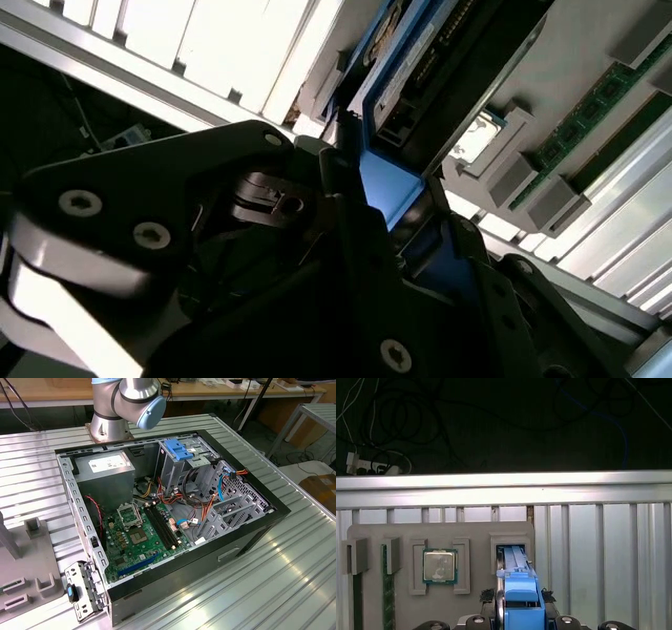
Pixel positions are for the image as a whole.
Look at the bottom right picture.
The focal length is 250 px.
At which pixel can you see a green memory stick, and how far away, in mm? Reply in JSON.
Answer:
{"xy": [388, 600], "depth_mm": 258}

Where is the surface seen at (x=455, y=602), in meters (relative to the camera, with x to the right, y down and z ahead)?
(-0.053, 0.108, 0.273)

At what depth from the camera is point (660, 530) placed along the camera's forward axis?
0.287 m

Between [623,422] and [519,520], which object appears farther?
[623,422]

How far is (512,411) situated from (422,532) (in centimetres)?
92.6

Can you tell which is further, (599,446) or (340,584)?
(599,446)

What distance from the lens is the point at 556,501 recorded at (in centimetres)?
28.4

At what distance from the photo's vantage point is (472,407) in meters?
1.076

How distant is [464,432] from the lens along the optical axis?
1.080m

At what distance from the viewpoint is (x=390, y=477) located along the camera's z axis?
278mm

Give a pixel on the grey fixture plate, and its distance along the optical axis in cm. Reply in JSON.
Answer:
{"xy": [475, 536], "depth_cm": 27.3}

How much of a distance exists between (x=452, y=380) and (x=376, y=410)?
358 mm

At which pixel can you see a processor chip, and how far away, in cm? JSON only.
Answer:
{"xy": [439, 566], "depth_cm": 26.0}

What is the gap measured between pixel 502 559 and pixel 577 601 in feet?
0.426

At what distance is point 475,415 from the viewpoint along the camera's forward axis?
1.077 m

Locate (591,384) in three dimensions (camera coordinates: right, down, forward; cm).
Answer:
(38.1, -52.0, 108.5)

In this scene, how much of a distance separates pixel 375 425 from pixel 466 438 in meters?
0.405

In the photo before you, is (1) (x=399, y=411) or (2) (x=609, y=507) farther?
(1) (x=399, y=411)

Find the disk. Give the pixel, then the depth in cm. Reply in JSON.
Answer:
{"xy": [524, 620], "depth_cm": 12.6}

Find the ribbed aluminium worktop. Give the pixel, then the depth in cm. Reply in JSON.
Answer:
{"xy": [614, 561], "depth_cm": 28.6}

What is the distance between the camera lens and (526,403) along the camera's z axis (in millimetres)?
1080

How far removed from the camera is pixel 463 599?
0.897ft
